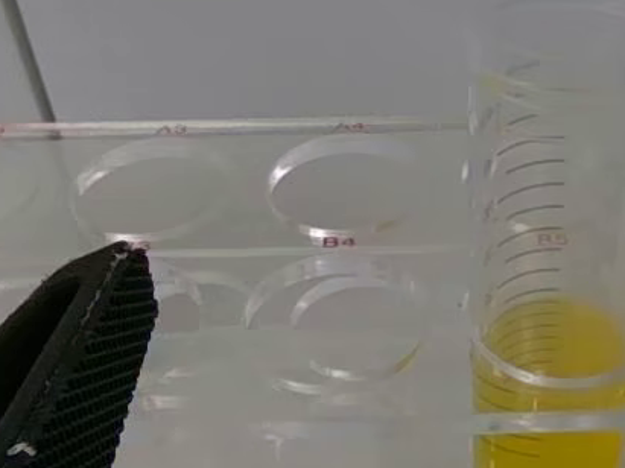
In terms of distance to the camera, which is greater: the spot at pixel (577, 325) or the spot at pixel (315, 2)? Answer: The spot at pixel (315, 2)
Give me the range from the camera to the spot at pixel (409, 3). Answer: Approx. 0.296 m
Looking at this photo, is the spot at pixel (353, 286) farther from the camera than the spot at pixel (577, 5)? Answer: No
